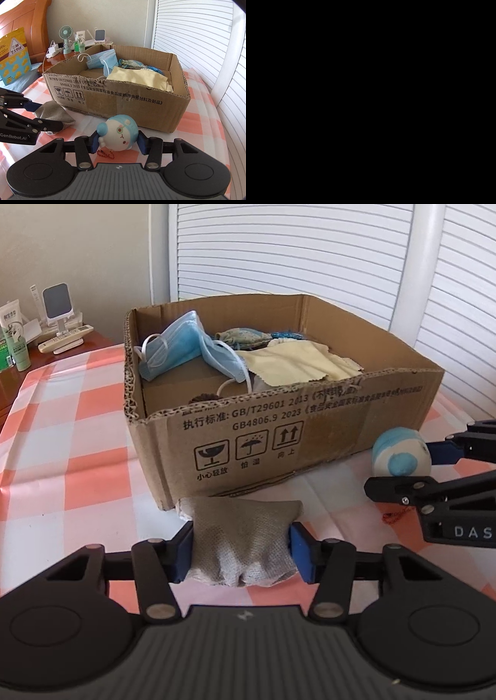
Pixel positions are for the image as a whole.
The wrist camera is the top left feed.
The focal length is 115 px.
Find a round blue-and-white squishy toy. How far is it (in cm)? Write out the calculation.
Location: (118, 134)
Endpoints: (100, 136), (138, 129)
Size in the image = √((138 - 100)² + (136 - 129)²) = 39 px
Actual size ≈ 4.5 cm
Distance = focal length · actual size / size in the image = 115 · 4.5 / 39 = 13.3 cm
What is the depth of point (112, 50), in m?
0.303
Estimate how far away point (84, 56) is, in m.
0.286
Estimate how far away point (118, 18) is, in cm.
74.1
